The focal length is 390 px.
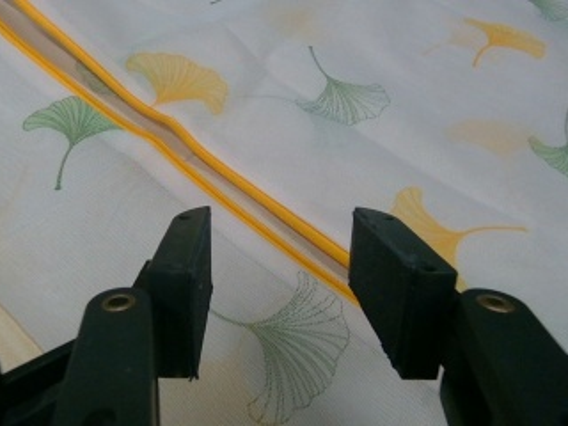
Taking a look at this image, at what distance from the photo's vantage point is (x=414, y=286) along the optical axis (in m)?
0.074

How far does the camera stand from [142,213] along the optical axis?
15.3 centimetres

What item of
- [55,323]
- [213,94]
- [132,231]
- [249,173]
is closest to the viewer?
[55,323]

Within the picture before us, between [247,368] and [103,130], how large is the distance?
4.87 inches

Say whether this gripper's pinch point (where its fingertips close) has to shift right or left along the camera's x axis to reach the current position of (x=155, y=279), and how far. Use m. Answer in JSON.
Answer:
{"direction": "left", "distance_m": 0.022}

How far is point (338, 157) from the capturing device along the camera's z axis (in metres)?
0.190

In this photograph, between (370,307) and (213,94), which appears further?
(213,94)

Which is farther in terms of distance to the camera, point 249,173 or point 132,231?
point 249,173

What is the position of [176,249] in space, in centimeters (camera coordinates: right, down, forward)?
(-2.2, 0.8, 7.8)

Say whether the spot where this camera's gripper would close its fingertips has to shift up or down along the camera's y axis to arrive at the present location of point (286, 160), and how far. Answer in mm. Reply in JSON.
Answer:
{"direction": "up", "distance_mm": 31}

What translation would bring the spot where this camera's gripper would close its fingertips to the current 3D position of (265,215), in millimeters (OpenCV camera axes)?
(-6, -5, 51)

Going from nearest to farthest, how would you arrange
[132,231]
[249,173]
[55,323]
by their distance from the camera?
[55,323] < [132,231] < [249,173]

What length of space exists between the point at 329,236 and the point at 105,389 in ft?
0.405

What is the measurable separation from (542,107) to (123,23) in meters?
0.252

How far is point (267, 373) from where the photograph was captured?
0.130 m

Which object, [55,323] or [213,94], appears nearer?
[55,323]

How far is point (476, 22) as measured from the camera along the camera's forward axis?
0.289m

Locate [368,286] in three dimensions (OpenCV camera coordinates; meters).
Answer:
(0.020, 0.017, 0.093)

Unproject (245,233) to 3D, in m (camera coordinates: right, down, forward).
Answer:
(-0.016, 0.008, 0.157)

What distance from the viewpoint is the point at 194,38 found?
0.724 ft

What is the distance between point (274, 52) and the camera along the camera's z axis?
226mm

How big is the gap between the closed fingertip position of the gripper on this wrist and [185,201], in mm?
63

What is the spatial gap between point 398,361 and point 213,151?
0.127 m

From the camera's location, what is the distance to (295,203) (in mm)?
170

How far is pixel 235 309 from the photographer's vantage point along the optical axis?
139 mm

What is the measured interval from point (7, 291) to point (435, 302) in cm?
13.8

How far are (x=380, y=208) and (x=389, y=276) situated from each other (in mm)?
99
